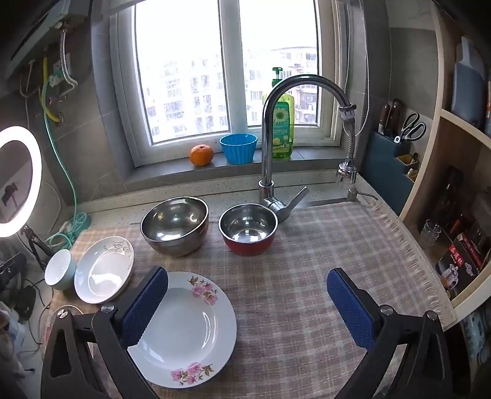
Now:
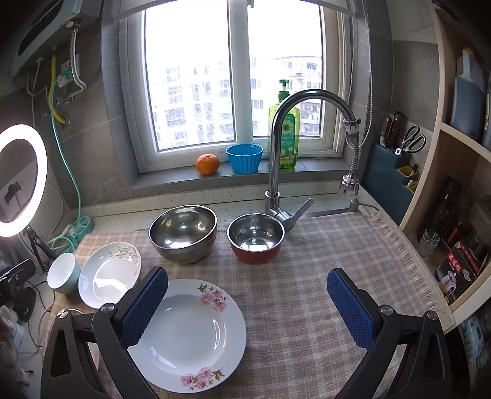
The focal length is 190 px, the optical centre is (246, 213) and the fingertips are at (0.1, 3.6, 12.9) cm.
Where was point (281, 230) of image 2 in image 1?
[274, 221]
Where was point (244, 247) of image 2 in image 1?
[237, 239]
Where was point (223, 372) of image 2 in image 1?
[213, 368]
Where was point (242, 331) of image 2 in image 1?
[232, 326]
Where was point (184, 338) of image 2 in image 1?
[175, 332]
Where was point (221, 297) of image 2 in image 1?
[212, 290]
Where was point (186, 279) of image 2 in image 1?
[178, 272]
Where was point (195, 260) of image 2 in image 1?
[187, 252]
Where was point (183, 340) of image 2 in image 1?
[173, 334]
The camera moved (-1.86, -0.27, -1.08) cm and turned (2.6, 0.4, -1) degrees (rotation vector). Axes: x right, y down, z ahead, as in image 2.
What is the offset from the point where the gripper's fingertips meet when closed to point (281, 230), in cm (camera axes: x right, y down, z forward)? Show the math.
Match in image 1: (274, 221)
Lens distortion: small
Without the rotation = (274, 221) rotated by (-2.6, -0.4, 1) degrees = (273, 230)
Shift in x = 273 - 281 = -8 px, too small to triangulate
Depth by eye ≈ 37.4 cm
Right of the camera ≈ 6.9 cm
Down from the camera ≈ 3.6 cm
Offset = (right, down, depth) - fingertips = (6.9, 3.6, 37.4) - (0.1, 3.6, 12.9) = (6.8, 0.0, 24.5) cm
Between the fingers? no
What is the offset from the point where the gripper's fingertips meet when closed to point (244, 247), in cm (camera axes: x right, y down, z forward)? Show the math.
Match in image 1: (237, 239)
Lens distortion: small
Without the rotation = (237, 239) rotated by (-2.6, -0.4, 1) degrees = (235, 248)
Shift in x = 235 - 244 = -9 px, too small to triangulate
Depth by eye ≈ 39.1 cm
Right of the camera ≈ -0.4 cm
Down from the camera ≈ 7.3 cm
Offset = (right, down, depth) - fingertips = (-0.4, 7.3, 39.1) - (0.1, 3.6, 12.9) = (-0.5, 3.7, 26.2) cm
Between the fingers? no
